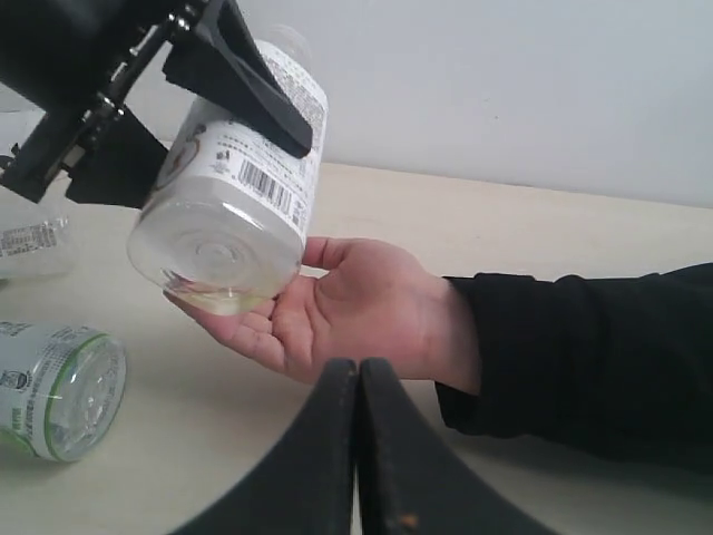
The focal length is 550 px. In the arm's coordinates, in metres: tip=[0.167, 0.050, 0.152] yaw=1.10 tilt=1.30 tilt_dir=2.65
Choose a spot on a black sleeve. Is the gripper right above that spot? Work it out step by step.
Black sleeve: pixel (578, 357)
Spot straight below the gripper: below the image
Error right in the image ≈ 0.112 m
Error up in the image ≈ 0.104 m
Image right, in the arm's axes = (cos(yaw), sin(yaw)) = (cos(1.10), sin(1.10)) = (0.454, 0.891)
Image up, in the arm's axes = (-sin(yaw), cos(yaw)) = (-0.891, 0.454)
Move = error right · image right + error up · image up = 0.112 · (0.454, 0.891) + 0.104 · (-0.891, 0.454) = (-0.042, 0.147) m
Goal = tip + move = (0.167, 0.050) + (-0.042, 0.147) = (0.125, 0.197) m
Distance to move = √((-0.042)² + 0.147²) = 0.153 m
Lined up (within 0.02 m)? 0.153 ≥ 0.02, so no
